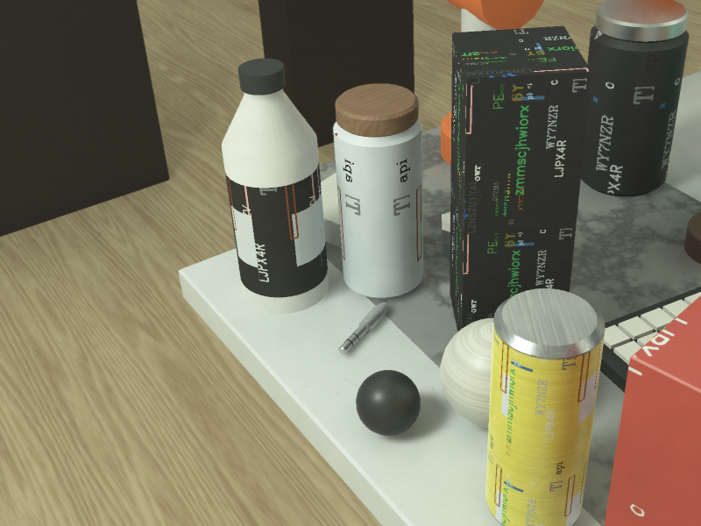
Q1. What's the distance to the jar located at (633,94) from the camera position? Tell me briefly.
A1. 73.2 centimeters, roughly.

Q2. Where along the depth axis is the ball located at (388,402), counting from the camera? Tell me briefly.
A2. About 55.1 centimeters from the camera.

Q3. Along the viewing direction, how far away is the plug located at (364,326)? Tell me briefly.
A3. Maybe 65.3 centimeters.

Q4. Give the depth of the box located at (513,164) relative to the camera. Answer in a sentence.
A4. I'd estimate 55.3 centimeters.

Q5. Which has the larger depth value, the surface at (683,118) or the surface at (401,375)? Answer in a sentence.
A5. That's the surface at (683,118).

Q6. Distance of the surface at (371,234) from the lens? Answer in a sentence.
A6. It's 65.2 centimeters away.

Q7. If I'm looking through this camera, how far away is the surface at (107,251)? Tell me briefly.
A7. About 214.0 centimeters from the camera.

